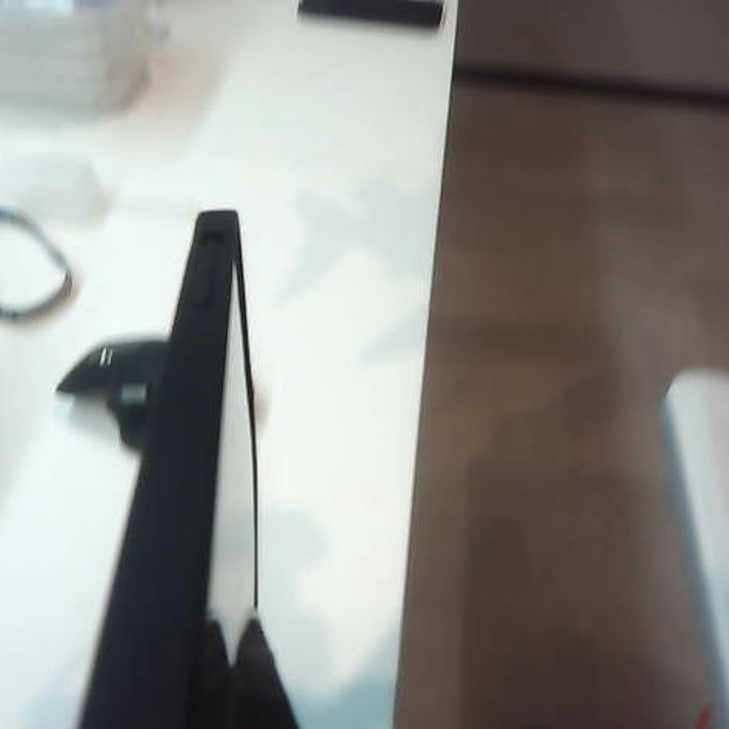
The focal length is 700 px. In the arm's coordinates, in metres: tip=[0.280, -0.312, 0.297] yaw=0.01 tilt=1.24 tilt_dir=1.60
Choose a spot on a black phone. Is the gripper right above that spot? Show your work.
Black phone: at (193, 477)
Spot straight below the gripper: (204, 650)
Error right in the image ≈ 0.000 m
Error up in the image ≈ 0.012 m
Image right, in the arm's axes = (cos(yaw), sin(yaw)) = (cos(0.01), sin(0.01)) = (1.000, 0.010)
Image up, in the arm's axes = (-sin(yaw), cos(yaw)) = (-0.010, 1.000)
Move = error right × image right + error up × image up = 0.000 × (1.000, 0.010) + 0.012 × (-0.010, 1.000) = (0.000, 0.012) m
Goal = tip + move = (0.280, -0.312) + (0.000, 0.012) = (0.280, -0.300) m
Distance to move = √(0.000² + 0.012²) = 0.012 m
Lined up (within 0.02 m)? 0.012 < 0.02, so yes
